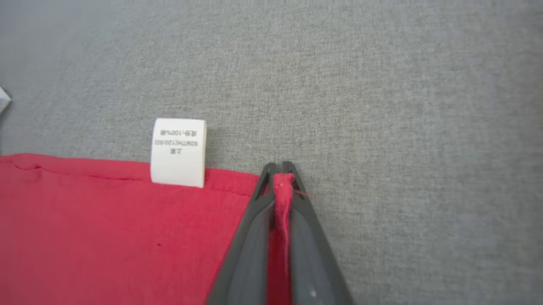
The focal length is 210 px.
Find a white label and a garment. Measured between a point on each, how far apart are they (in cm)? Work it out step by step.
White label: pixel (178, 146), depth ≈ 10.0 cm
Garment: pixel (116, 238), depth ≈ 10.2 cm
Offset across the image ≈ 5.6 cm
Depth offset = 10.2 - 10.0 = 0.2 cm
Straight-line distance = √(offset across the image² + depth offset²) = √(5.6² + 0.2²) = 5.6 cm
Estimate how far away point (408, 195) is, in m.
0.083
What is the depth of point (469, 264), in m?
0.071
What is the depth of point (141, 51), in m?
0.156
